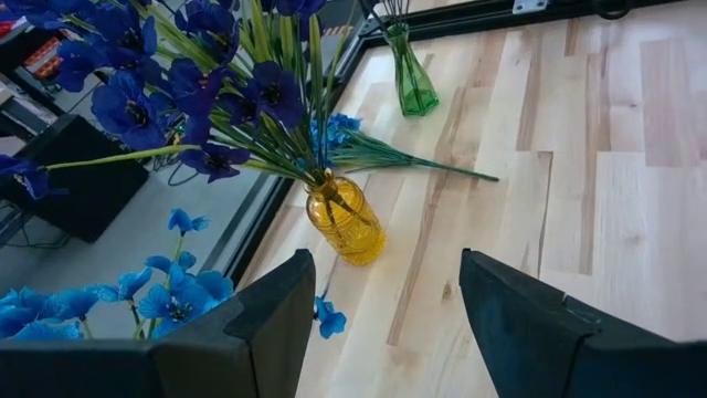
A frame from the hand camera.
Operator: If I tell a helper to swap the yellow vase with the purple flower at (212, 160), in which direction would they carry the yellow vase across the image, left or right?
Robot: left
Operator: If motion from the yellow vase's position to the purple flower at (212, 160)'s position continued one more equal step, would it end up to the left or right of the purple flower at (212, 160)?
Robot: left
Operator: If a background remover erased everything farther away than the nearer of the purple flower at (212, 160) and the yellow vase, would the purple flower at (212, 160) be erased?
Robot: no
